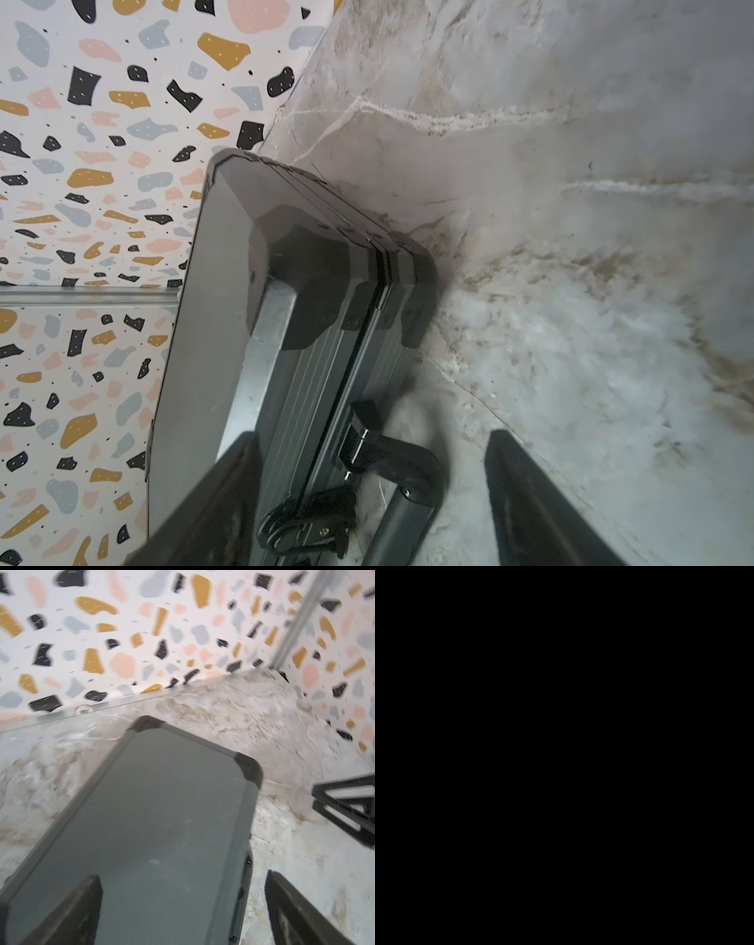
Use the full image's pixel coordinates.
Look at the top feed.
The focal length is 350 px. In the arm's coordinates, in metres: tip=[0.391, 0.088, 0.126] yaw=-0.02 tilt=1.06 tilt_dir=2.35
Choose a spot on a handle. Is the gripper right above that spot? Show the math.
Handle: pixel (400, 481)
Spot straight below the gripper: (566, 399)
Gap right in the image ≈ -0.074 m
Gap up in the image ≈ -0.046 m
Image right, in the arm's axes = (cos(yaw), sin(yaw)) = (cos(-0.02), sin(-0.02)) = (1.000, -0.020)
Image up, in the arm's axes = (-sin(yaw), cos(yaw)) = (0.020, 1.000)
Move = gap right × image right + gap up × image up = -0.074 × (1.000, -0.020) + (-0.046) × (0.020, 1.000) = (-0.075, -0.045) m
Goal = tip + move = (0.391, 0.088) + (-0.075, -0.045) = (0.316, 0.043) m
Length of the move = √((-0.075)² + (-0.045)²) = 0.087 m
Lined up (within 0.02 m)? 0.087 ≥ 0.02, so no
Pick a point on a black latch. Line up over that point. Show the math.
Black latch: pixel (309, 524)
Spot straight below the gripper: (566, 399)
Gap right in the image ≈ -0.120 m
Gap up in the image ≈ -0.073 m
Image right, in the arm's axes = (cos(yaw), sin(yaw)) = (cos(-0.02), sin(-0.02)) = (1.000, -0.020)
Image up, in the arm's axes = (-sin(yaw), cos(yaw)) = (0.020, 1.000)
Move = gap right × image right + gap up × image up = -0.120 × (1.000, -0.020) + (-0.073) × (0.020, 1.000) = (-0.121, -0.071) m
Goal = tip + move = (0.391, 0.088) + (-0.121, -0.071) = (0.270, 0.017) m
Length of the move = √((-0.121)² + (-0.071)²) = 0.140 m
Lined up already (within 0.02 m)? 0.140 ≥ 0.02, so no
